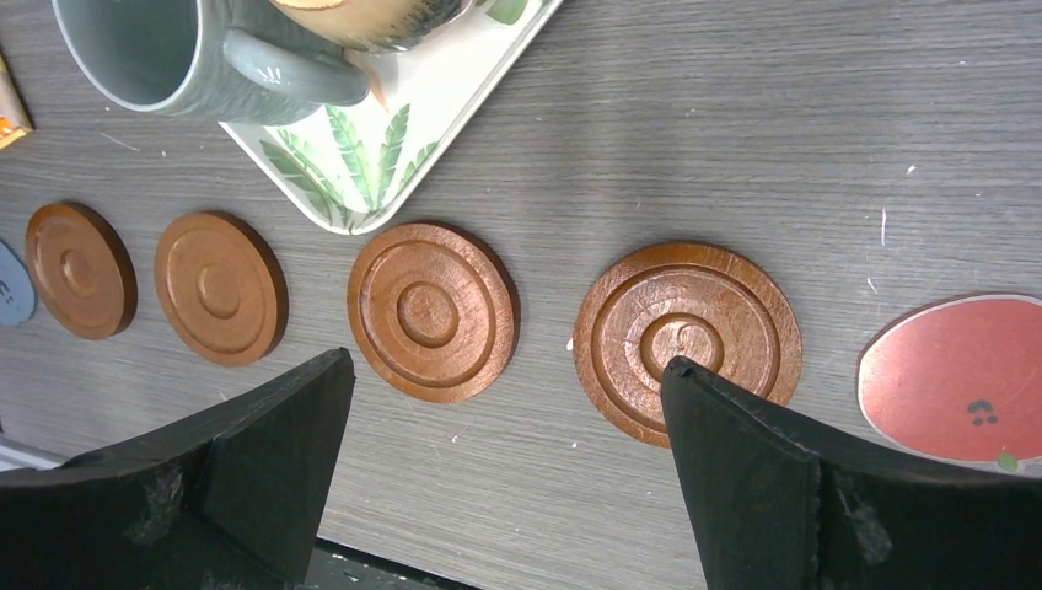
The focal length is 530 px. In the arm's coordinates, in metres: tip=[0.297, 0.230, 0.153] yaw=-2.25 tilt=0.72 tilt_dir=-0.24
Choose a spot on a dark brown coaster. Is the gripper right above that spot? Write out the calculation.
Dark brown coaster: pixel (685, 300)
Going straight down, the gripper lands at: (600, 280)
Error right in the picture ~ 0.042 m
Error up in the picture ~ -0.007 m
Picture right, in the arm's axes = (cos(yaw), sin(yaw)) = (cos(-2.25), sin(-2.25)) = (-0.628, -0.778)
Picture up, in the arm's axes = (-sin(yaw), cos(yaw)) = (0.778, -0.628)
Move = error right * picture right + error up * picture up = 0.042 * (-0.628, -0.778) + (-0.007) * (0.778, -0.628) = (-0.032, -0.028) m
Target = tip + move = (0.297, 0.230) + (-0.032, -0.028) = (0.265, 0.202) m
Distance to move = sqrt((-0.032)**2 + (-0.028)**2) = 0.043 m
Lined up (within 0.02 m)? 0.043 >= 0.02, so no
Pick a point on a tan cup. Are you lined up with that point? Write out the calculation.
Tan cup: pixel (366, 25)
Going straight down, the gripper lands at: (600, 280)
Error right in the picture ~ -0.078 m
Error up in the picture ~ 0.108 m
Picture right, in the arm's axes = (cos(yaw), sin(yaw)) = (cos(-2.25), sin(-2.25)) = (-0.628, -0.778)
Picture up, in the arm's axes = (-sin(yaw), cos(yaw)) = (0.778, -0.628)
Move = error right * picture right + error up * picture up = -0.078 * (-0.628, -0.778) + 0.108 * (0.778, -0.628) = (0.133, -0.007) m
Target = tip + move = (0.297, 0.230) + (0.133, -0.007) = (0.430, 0.223) m
Distance to move = sqrt(0.133**2 + (-0.007)**2) = 0.133 m
Lined up (within 0.02 m)? 0.133 >= 0.02, so no
